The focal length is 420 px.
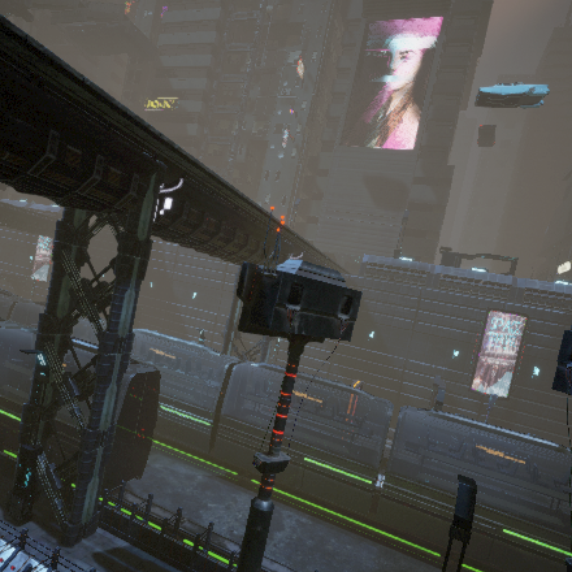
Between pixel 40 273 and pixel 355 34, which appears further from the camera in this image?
pixel 355 34

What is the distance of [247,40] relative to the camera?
58878 millimetres

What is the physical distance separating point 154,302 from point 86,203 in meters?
33.4

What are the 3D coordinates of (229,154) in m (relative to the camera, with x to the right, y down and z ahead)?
(-7.46, -16.68, 53.91)

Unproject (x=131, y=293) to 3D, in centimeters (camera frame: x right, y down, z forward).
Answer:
(-476, 24, 1241)

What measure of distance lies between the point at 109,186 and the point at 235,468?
16426 mm

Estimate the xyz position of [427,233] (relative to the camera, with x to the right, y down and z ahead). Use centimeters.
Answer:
(1590, -583, 4976)

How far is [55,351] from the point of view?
41.7 ft

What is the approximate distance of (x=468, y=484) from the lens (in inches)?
357

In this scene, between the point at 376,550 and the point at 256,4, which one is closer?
the point at 376,550

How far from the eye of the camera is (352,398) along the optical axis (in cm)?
2295

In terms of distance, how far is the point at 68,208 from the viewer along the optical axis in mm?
12820

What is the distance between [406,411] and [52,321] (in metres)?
29.6

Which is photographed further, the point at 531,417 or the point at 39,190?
the point at 531,417

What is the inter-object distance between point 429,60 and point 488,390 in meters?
51.1

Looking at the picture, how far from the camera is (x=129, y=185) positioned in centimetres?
1098

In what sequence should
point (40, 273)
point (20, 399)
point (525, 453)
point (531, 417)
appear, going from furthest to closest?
point (40, 273), point (531, 417), point (525, 453), point (20, 399)

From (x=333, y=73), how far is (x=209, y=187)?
189 feet

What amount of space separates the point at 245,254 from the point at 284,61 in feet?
147

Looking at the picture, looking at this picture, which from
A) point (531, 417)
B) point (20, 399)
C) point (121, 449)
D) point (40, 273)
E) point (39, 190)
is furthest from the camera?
point (40, 273)

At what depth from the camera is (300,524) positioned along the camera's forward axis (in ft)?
60.0

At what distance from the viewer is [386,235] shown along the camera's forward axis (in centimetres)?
4759

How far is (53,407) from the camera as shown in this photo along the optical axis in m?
13.2
